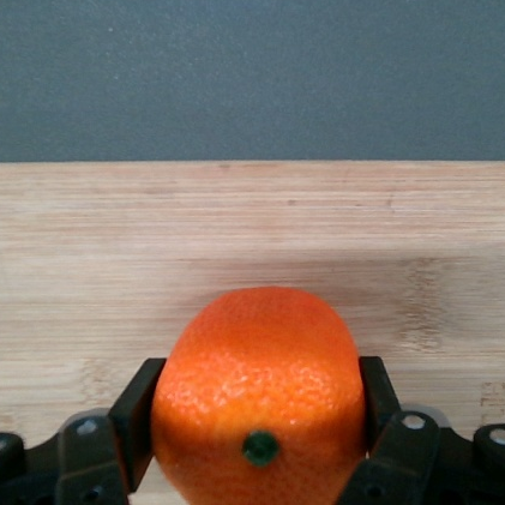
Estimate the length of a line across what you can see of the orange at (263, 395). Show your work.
Actual size: about 5.6 cm
Endpoints: (155, 395), (362, 395)
Size in the image = 362 - 155 = 207 px
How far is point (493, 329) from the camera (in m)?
0.177
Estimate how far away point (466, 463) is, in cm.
10.4
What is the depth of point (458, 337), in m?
0.178
